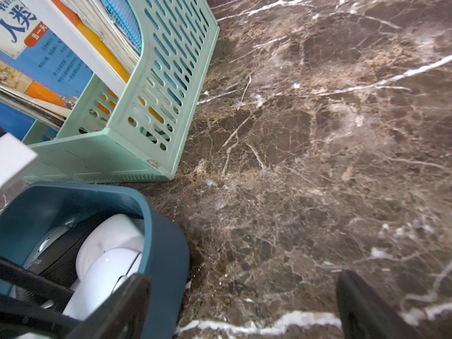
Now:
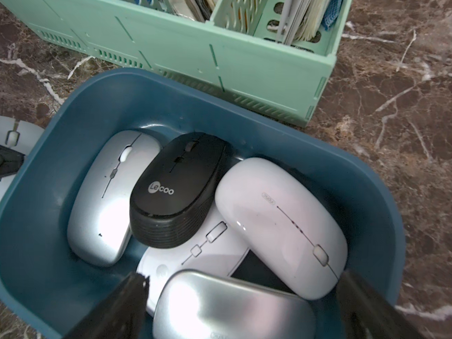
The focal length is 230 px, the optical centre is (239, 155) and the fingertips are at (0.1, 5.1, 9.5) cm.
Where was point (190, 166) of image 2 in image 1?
[63, 239]
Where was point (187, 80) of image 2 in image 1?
[92, 177]
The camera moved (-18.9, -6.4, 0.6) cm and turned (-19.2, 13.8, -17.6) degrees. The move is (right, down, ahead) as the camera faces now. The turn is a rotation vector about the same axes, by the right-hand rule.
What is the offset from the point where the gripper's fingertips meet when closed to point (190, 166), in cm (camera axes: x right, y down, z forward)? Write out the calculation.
Same point in image 1: (63, 239)
Lens distortion: small
Without the rotation = (63, 239) rotated by (19.2, -13.8, 17.6) degrees = (-49, 91)
Shift in x = -49 - 190 = -239 px
Pixels from centre = -49 - 239 = -288 px
Depth = (focal length * move right - pixels from centre * move ahead) / shift = (230 * (-18.9) - (-288) * 0.6) / (-239) = (-4347 - (-172.8)) / (-239) = -4174.2 / (-239) = 17.5 cm
Right of the camera = (x - centre x) * depth / focal length = (190 - 239) * 17.5 / 230 = -3.7 cm
Down from the camera = (y - centre y) * depth / focal length = (166 - 155) * 17.5 / 230 = 0.8 cm
From the fingertips = (right, down, depth) - fingertips = (-3.7, 0.8, 17.5) - (0.1, 5.1, 9.5) = (-3.8, -4.3, 8.0) cm
Between the fingers? no
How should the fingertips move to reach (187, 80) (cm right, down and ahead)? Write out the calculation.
Same point in image 1: (92, 177)
Lens distortion: small
Without the rotation = (92, 177) rotated by (19.2, -13.8, 17.6) degrees = (-3, 25)
Shift in x = -3 - 187 = -190 px
Pixels from centre = -3 - 239 = -242 px
Depth = (focal length * move right - pixels from centre * move ahead) / shift = (230 * (-18.9) - (-242) * 0.6) / (-190) = (-4347 - (-145.2)) / (-190) = -4201.8 / (-190) = 22.1 cm
Right of the camera ≈ -4.9 cm
Down from the camera ≈ -6.7 cm
From the fingertips = (right, down, depth) - fingertips = (-4.9, -6.7, 22.1) - (0.1, 5.1, 9.5) = (-5.0, -11.8, 12.6) cm
Between the fingers? no
